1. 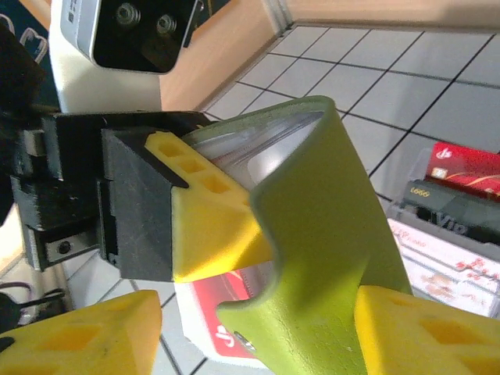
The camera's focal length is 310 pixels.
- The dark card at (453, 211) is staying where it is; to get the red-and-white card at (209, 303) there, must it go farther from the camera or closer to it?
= farther
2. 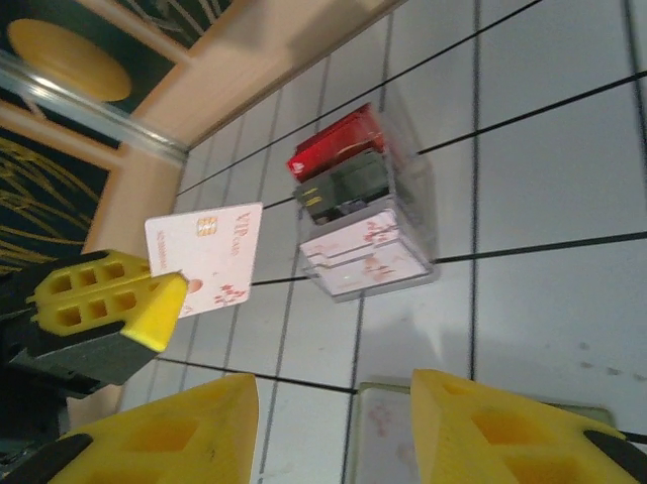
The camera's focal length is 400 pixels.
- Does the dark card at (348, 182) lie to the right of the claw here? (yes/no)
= yes
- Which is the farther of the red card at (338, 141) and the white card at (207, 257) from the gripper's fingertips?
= red card
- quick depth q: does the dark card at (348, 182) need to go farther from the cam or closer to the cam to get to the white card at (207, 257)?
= closer
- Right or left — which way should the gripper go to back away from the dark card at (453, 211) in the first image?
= left
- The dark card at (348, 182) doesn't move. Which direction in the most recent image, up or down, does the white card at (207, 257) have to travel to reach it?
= up
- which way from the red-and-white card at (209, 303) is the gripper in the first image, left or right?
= right
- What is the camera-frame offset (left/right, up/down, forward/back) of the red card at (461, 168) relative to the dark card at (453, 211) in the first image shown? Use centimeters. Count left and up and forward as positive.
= -0.8, 3.7, 0.1
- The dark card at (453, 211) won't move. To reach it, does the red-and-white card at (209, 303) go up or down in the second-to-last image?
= up
